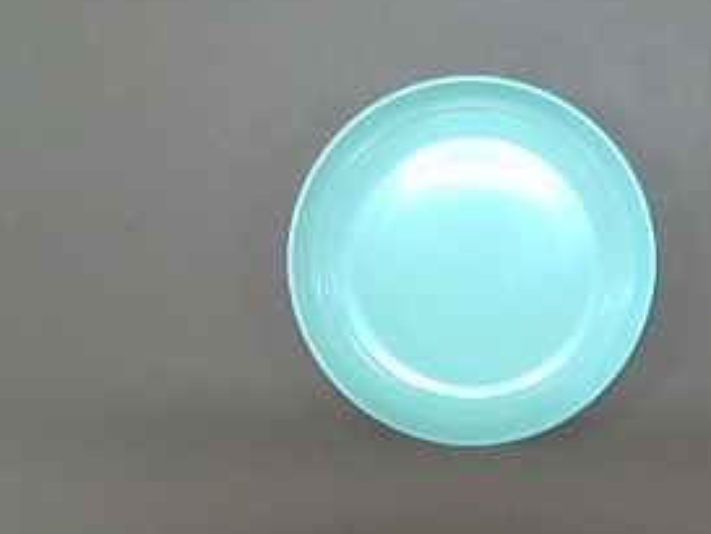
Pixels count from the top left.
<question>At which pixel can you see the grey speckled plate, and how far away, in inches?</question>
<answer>There isn't a grey speckled plate in this view.</answer>
<question>Would you say the green plate at <475, 264> sits under 10in away from the camera? True or false?</question>
<answer>False</answer>
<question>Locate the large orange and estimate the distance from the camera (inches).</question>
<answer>I don't see any large orange in this image.</answer>
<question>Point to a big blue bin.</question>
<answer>I can't answer that: there isn't a big blue bin in the photo.</answer>
